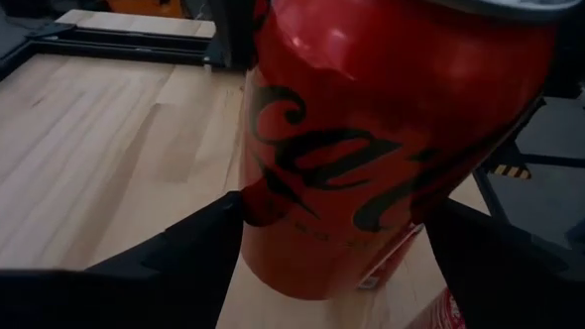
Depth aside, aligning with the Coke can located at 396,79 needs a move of 5 millimeters to the right and 48 millimeters up.
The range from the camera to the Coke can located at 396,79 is 56 millimeters.
